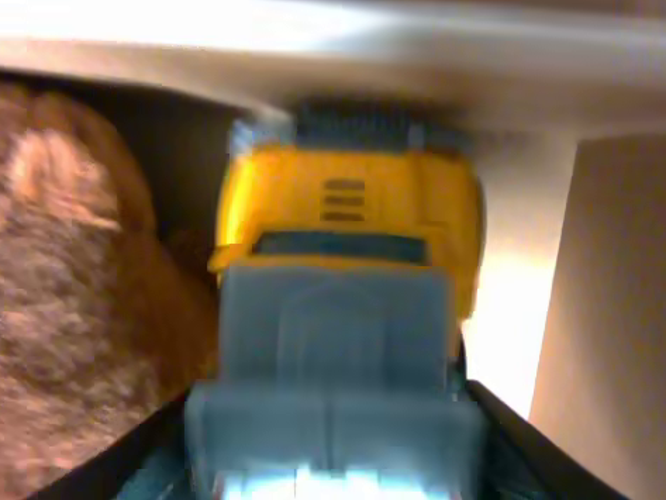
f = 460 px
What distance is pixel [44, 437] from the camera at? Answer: about 7.7 cm
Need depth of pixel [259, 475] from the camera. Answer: about 6.7 cm
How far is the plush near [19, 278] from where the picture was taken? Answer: about 7.4 cm
